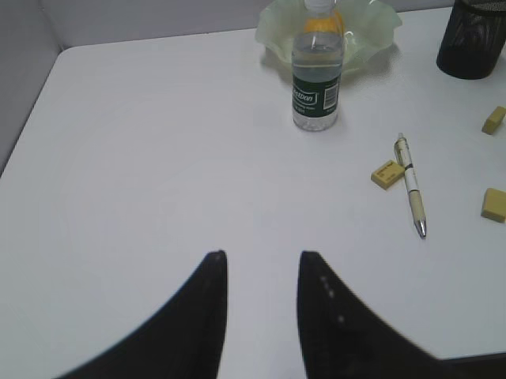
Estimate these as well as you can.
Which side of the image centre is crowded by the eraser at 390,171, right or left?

right

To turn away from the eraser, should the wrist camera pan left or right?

left

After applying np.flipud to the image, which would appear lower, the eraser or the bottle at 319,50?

the bottle

